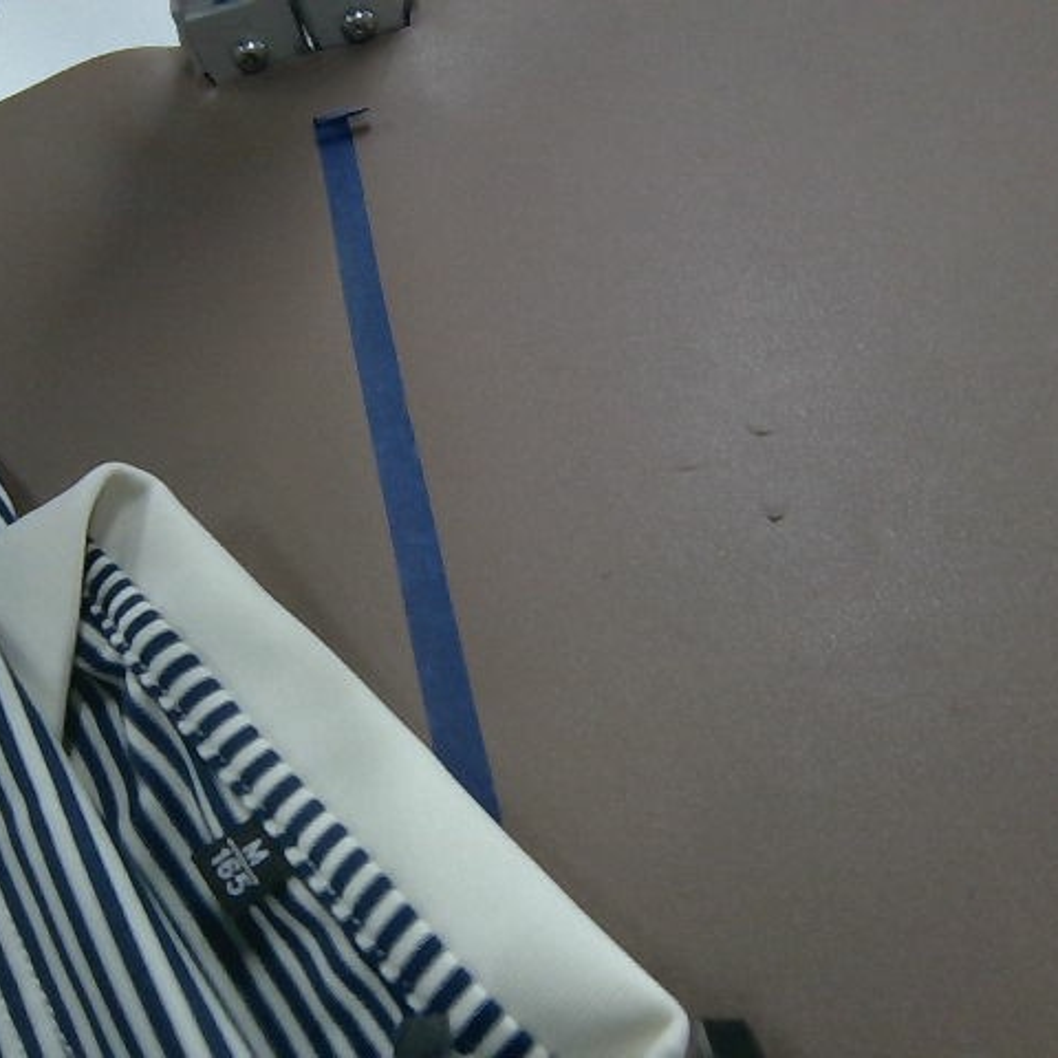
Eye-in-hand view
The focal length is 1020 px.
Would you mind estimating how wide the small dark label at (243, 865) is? That'd be about 1.3 cm.
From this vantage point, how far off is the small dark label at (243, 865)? Its depth is about 18.2 cm.
